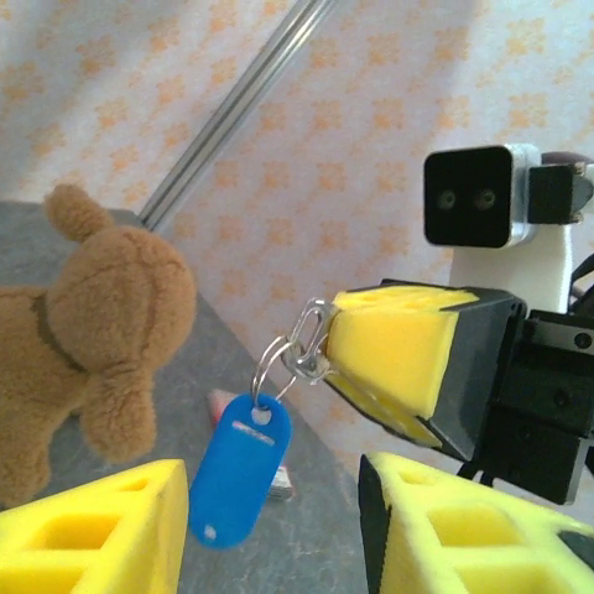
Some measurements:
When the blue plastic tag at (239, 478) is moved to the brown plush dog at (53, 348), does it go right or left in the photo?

left

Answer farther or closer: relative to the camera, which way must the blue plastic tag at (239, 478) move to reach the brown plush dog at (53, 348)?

farther

